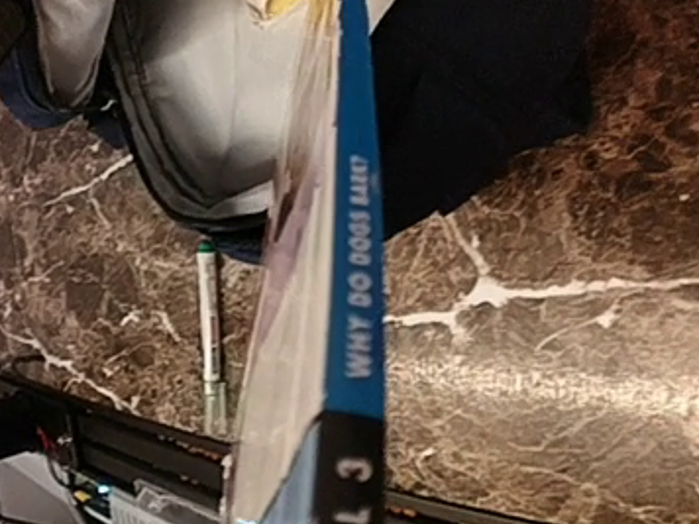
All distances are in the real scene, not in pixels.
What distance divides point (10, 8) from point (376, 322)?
0.196 metres

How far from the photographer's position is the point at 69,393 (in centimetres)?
58.8

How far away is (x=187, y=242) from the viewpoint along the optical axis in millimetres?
436

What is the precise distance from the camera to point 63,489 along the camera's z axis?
62.5 centimetres

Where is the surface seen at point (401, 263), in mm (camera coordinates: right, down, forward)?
(26, 1, 335)

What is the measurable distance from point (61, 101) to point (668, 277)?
0.250 meters

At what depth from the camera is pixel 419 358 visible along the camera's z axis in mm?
336

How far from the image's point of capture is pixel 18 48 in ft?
0.675

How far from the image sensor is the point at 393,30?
8.62 inches

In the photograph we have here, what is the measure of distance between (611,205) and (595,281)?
0.033 metres

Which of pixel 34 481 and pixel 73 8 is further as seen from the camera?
pixel 34 481

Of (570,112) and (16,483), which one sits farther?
(16,483)

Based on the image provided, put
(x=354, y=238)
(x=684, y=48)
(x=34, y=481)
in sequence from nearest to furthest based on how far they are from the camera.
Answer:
(x=354, y=238), (x=684, y=48), (x=34, y=481)

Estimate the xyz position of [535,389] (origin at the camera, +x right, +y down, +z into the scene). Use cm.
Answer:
(8.6, 5.8, 29.9)

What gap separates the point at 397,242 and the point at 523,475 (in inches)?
5.13

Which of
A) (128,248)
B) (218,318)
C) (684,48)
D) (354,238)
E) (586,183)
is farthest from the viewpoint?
(128,248)

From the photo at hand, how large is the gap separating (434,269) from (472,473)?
104mm

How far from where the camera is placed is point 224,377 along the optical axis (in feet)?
1.427

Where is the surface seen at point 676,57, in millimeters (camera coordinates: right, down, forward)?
(130, -78, 236)

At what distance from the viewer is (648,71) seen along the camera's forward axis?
0.244 meters

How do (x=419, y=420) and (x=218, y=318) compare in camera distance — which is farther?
(x=218, y=318)

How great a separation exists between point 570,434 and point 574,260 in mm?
79

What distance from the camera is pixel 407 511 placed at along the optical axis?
0.361m
